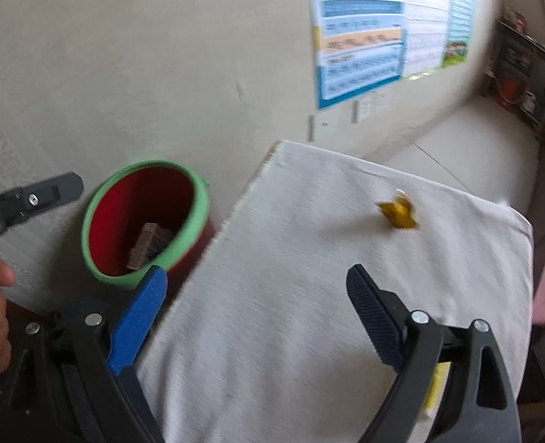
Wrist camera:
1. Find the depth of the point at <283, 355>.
24.9 centimetres
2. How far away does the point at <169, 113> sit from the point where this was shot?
37.9 centimetres
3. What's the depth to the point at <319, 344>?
25.2 centimetres
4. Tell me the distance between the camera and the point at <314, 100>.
54.0 centimetres
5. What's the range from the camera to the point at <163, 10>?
23.7 centimetres
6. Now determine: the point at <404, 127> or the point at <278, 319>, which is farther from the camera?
the point at <404, 127>
